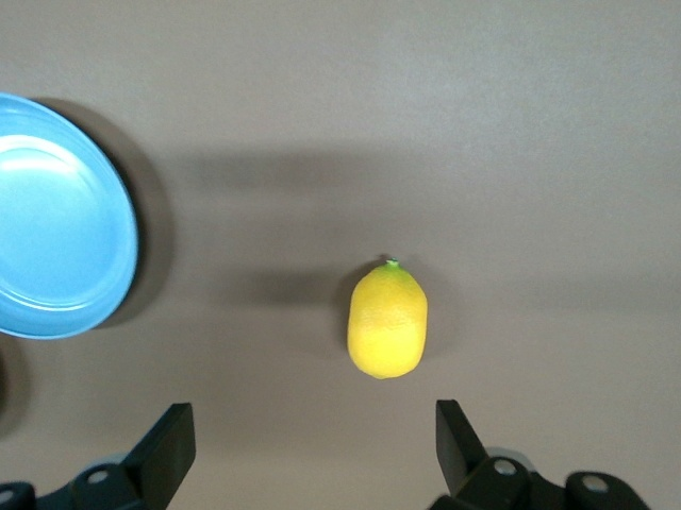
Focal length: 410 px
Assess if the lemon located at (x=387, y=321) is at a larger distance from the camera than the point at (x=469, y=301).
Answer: no
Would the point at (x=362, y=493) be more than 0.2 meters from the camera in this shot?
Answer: yes
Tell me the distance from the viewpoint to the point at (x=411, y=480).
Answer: about 0.390 meters
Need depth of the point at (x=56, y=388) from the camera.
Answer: about 0.393 meters
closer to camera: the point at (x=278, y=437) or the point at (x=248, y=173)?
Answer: the point at (x=248, y=173)
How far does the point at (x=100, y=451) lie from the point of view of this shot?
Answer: about 0.410 meters
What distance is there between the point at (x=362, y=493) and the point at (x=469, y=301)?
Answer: about 0.222 meters
